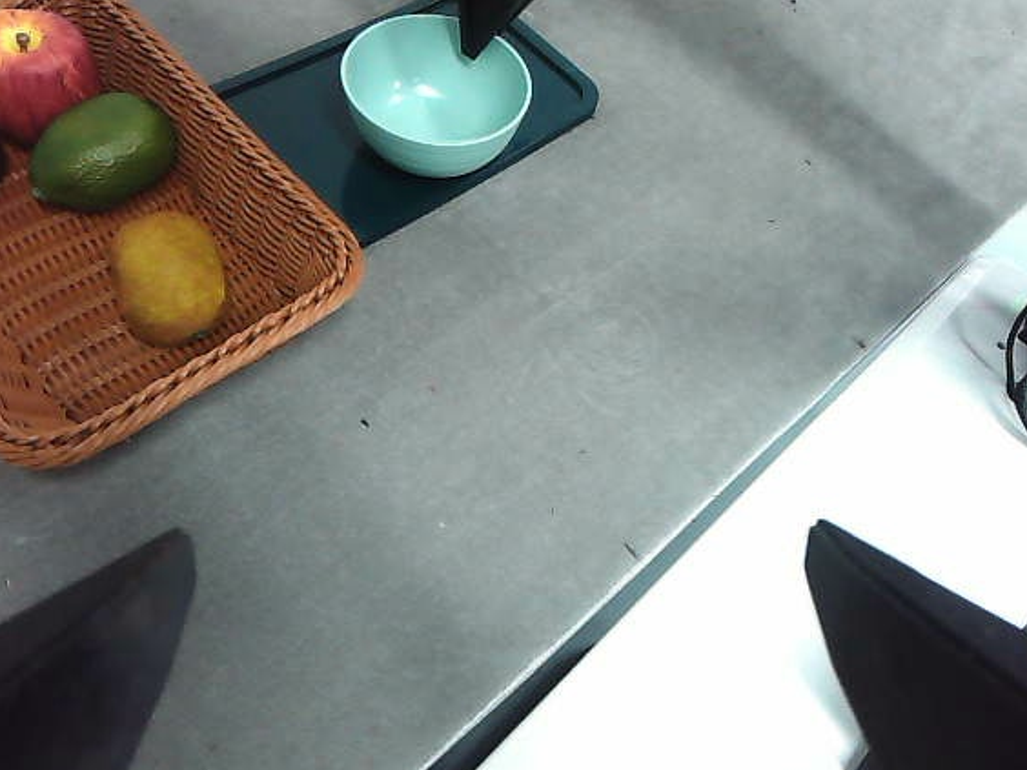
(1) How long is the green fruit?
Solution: 8.2 centimetres.
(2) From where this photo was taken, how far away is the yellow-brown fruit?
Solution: 41.8 centimetres.
